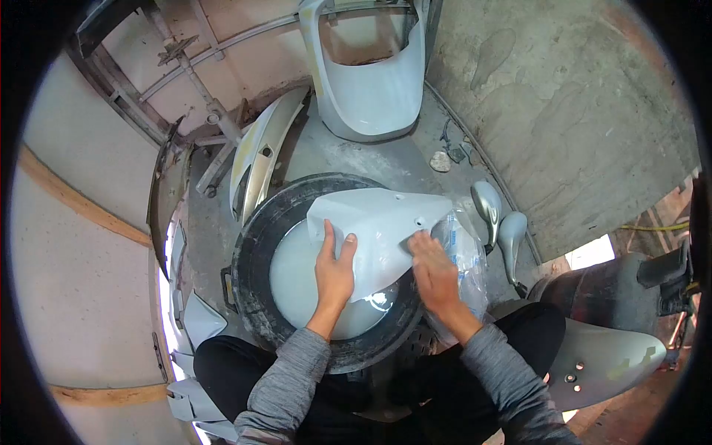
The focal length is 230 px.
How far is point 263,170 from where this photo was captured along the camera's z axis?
672mm

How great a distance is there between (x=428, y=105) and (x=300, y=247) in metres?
0.865

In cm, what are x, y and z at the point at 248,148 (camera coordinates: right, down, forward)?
(-38.9, -28.2, 69.0)

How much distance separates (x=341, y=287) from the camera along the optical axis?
35.0 cm

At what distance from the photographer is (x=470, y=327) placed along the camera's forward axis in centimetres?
32.9

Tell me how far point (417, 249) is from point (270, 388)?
328mm

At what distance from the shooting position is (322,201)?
47.8 cm

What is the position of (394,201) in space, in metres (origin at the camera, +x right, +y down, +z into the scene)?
(0.071, -0.057, 0.465)

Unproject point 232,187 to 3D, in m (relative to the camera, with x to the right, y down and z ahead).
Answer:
(-0.444, -0.149, 0.700)

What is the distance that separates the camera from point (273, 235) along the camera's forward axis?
24.02 inches

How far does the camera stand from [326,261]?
372mm

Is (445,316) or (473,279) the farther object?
(473,279)

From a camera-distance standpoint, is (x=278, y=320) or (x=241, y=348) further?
(x=278, y=320)

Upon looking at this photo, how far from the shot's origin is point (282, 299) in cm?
58.2

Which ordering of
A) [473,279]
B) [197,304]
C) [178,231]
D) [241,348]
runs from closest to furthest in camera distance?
[241,348] → [473,279] → [197,304] → [178,231]

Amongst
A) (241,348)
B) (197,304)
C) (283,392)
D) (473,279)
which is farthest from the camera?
(197,304)

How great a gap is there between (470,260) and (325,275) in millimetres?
359

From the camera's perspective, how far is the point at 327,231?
0.411m

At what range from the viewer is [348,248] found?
0.376m

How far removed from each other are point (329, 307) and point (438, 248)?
21.6 centimetres

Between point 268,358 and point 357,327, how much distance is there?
282 millimetres

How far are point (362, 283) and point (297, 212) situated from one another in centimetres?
34.7

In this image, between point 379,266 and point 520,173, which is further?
point 520,173
